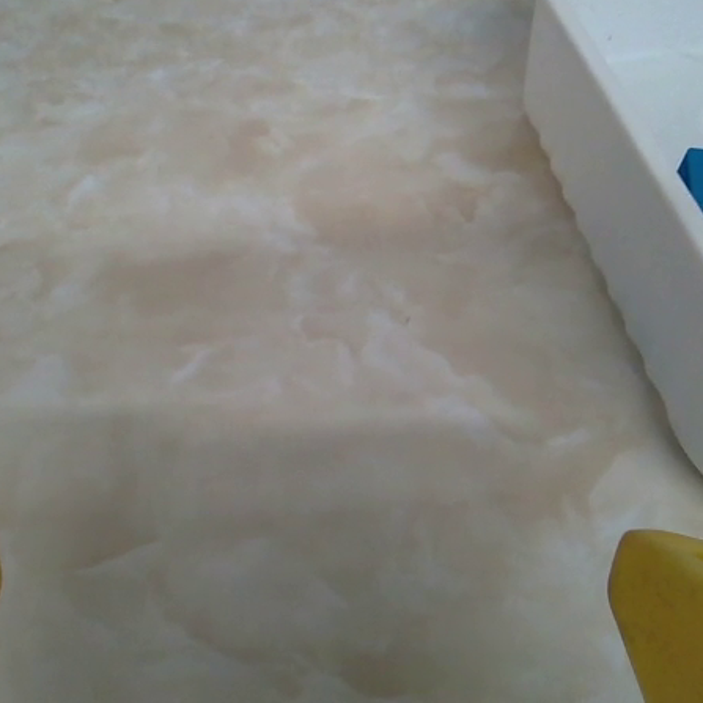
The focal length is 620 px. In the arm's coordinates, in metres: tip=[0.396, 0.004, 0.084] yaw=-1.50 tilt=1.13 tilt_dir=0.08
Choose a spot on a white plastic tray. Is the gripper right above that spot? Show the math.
White plastic tray: at (625, 249)
Where the gripper would land: (313, 654)
Offset right in the picture ≈ 0.093 m
Offset up in the picture ≈ 0.100 m
Picture right, in the arm's axes = (cos(yaw), sin(yaw)) = (cos(-1.50), sin(-1.50)) = (0.071, -0.997)
Picture up, in the arm's axes = (-sin(yaw), cos(yaw)) = (0.997, 0.071)
Move = offset right · picture right + offset up · picture up = 0.093 · (0.071, -0.997) + 0.100 · (0.997, 0.071) = (0.106, -0.086) m
Goal = tip + move = (0.396, 0.004) + (0.106, -0.086) = (0.502, -0.082) m
Length of the move = √(0.106² + (-0.086)²) = 0.136 m
Lined up (within 0.02 m)? 0.136 ≥ 0.02, so no
